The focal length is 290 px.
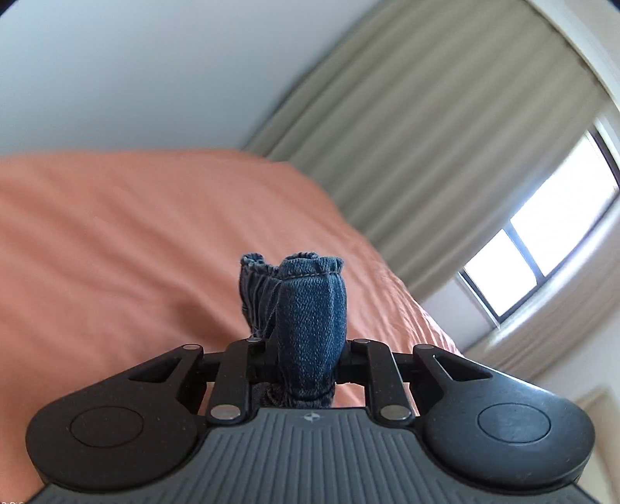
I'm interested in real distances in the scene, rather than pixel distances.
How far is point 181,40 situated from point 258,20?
0.326 m

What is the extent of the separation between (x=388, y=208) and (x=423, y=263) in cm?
36.3

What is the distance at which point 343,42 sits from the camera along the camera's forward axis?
4.218ft

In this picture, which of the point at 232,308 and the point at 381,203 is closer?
the point at 232,308

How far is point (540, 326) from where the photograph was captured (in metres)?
1.414

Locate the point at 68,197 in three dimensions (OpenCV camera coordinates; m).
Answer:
(-0.282, -0.072, 0.247)

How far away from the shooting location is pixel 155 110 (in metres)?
0.834

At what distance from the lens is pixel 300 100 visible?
1460 mm

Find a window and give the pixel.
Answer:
[543,248]

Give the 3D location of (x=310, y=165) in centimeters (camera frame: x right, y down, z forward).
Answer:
(-0.3, -51.6, 155.6)

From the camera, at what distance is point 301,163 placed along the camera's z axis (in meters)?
1.562

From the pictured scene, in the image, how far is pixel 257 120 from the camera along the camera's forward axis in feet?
4.912

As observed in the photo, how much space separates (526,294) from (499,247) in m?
0.416

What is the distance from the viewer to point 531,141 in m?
1.161

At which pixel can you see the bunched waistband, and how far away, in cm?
(310, 310), 9.5 cm

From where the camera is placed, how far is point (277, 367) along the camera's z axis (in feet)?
0.324

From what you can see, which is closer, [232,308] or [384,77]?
[232,308]

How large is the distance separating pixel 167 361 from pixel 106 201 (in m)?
0.317

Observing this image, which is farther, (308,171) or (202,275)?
(308,171)
